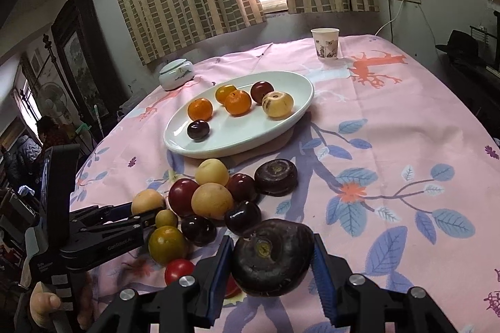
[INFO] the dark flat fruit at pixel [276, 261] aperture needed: 4.2 cm.
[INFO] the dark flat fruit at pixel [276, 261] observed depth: 10.3 cm.
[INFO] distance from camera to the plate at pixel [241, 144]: 23.7 cm.
